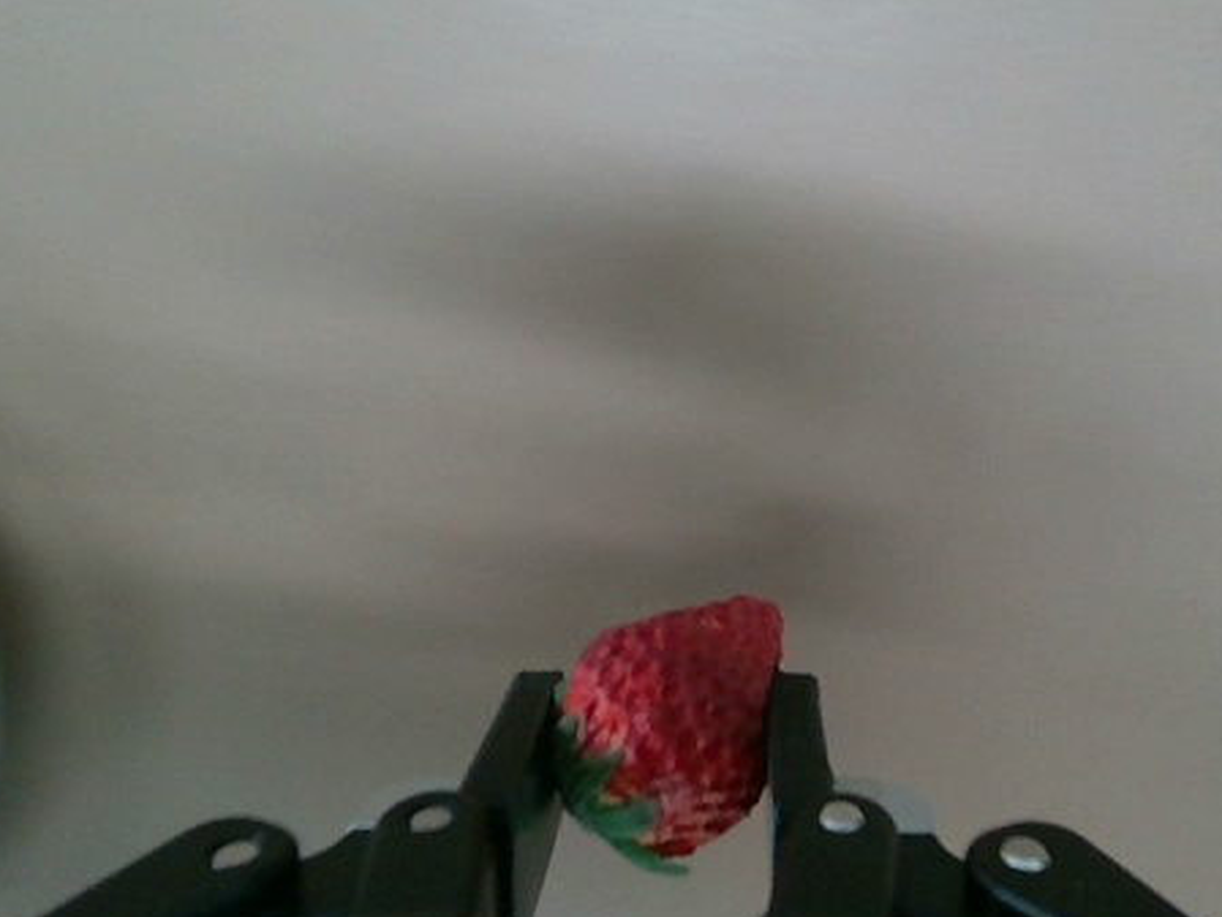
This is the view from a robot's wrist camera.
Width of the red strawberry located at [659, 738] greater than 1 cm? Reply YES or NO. YES
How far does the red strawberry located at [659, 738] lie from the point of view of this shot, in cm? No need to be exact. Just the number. 14
